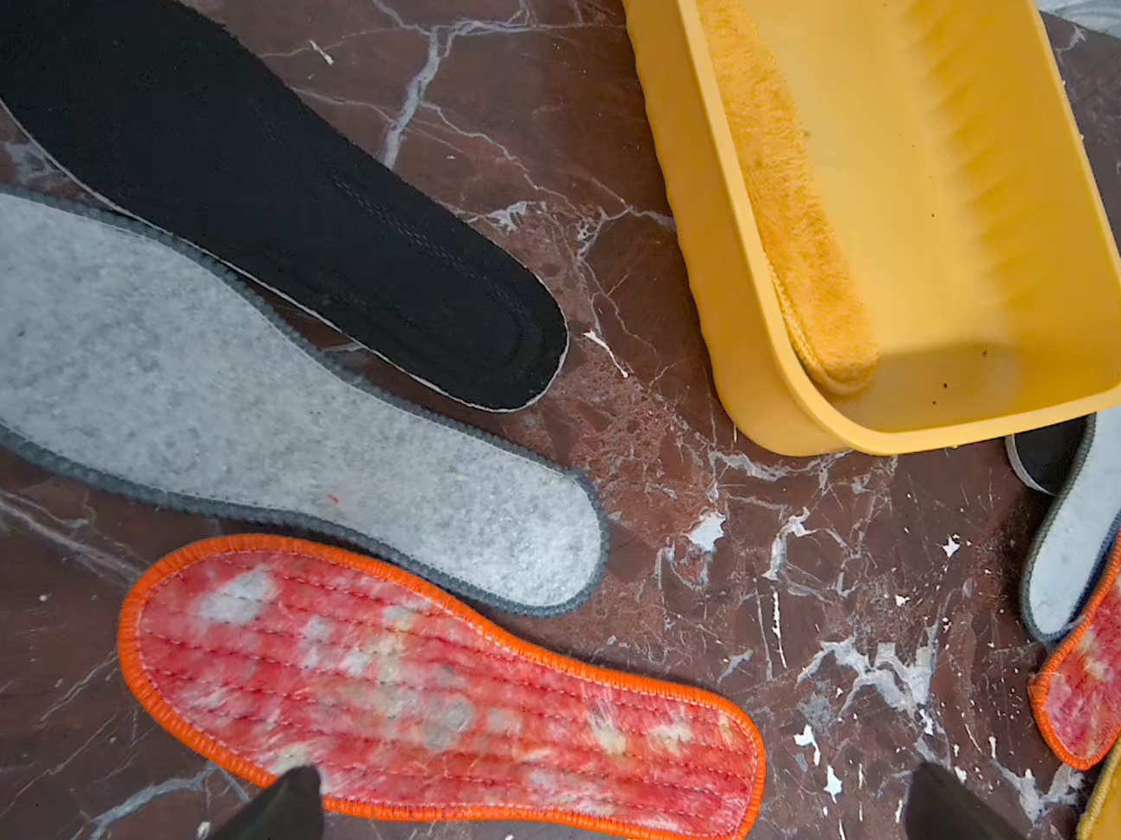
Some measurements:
### From the camera's view, which side of the red-orange insole at 297,656 should you push, left or right, to slide it toward the light grey felt insole at 118,361?
Right.

### Going sideways from the right border of the picture to the red-orange insole at 297,656, would the path cross the light grey felt insole at 118,361's horizontal position?
No.

### If the image is revealed gradually from the bottom up, which of the light grey felt insole at 118,361 or the red-orange insole at 297,656 appears last?
The light grey felt insole.

### Which is nearer to bumping into the bottom border of the picture: the red-orange insole at 297,656 or the light grey felt insole at 118,361?
The red-orange insole.

